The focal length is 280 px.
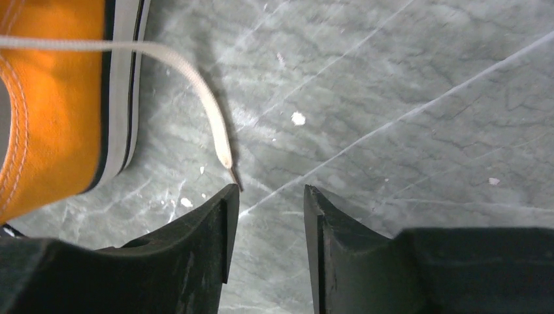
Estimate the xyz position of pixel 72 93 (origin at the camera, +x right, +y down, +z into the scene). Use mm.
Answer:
(-95, -28, 127)

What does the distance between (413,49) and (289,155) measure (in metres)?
0.08

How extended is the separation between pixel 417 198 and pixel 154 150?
0.15 metres

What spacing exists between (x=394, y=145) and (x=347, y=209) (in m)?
0.04

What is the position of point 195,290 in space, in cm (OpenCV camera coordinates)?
(-2.5, 3.9, 8.2)

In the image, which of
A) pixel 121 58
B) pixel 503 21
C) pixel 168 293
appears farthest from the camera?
pixel 121 58

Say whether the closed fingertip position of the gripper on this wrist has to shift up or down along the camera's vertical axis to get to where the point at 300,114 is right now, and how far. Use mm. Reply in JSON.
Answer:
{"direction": "up", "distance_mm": 39}

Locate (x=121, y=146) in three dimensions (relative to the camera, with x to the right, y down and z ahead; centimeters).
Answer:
(-9.2, -0.5, 16.0)

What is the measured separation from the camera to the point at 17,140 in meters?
0.12

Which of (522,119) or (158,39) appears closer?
(522,119)

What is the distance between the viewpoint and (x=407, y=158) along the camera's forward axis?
139mm

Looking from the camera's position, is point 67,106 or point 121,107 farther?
point 121,107

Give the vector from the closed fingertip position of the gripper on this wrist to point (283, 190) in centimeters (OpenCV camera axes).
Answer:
(0.7, 0.1, 1.4)

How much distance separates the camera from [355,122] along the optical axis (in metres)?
0.14

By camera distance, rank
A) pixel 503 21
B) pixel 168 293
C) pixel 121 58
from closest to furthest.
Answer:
pixel 168 293
pixel 503 21
pixel 121 58

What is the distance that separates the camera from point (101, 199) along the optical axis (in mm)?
204

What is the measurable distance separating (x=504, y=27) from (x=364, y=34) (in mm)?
54

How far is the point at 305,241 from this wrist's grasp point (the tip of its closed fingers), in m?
0.04

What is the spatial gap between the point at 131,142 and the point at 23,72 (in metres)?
0.06

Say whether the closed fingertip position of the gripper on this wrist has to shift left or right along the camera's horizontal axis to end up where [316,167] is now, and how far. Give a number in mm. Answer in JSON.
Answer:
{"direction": "right", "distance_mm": 24}

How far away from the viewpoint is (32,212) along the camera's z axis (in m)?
0.23

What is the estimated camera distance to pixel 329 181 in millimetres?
154

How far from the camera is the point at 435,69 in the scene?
12.2cm

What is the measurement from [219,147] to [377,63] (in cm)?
9.4

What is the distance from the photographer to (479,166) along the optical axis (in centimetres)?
13.2

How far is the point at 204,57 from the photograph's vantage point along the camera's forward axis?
0.480 feet

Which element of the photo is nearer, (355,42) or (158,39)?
(355,42)
